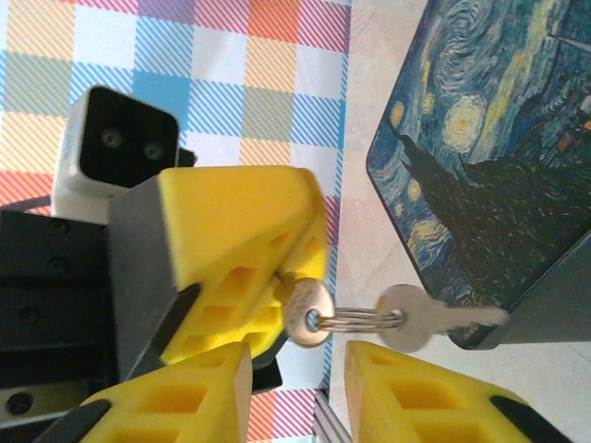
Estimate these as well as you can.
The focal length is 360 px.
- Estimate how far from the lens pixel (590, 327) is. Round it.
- 19 cm
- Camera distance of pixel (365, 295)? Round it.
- 49 cm
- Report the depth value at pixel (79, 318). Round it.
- 11 cm
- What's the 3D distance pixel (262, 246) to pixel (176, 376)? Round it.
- 3 cm
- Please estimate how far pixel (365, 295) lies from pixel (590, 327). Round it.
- 31 cm
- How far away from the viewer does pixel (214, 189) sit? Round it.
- 9 cm
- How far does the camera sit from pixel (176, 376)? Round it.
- 7 cm
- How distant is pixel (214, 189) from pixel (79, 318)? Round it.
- 7 cm
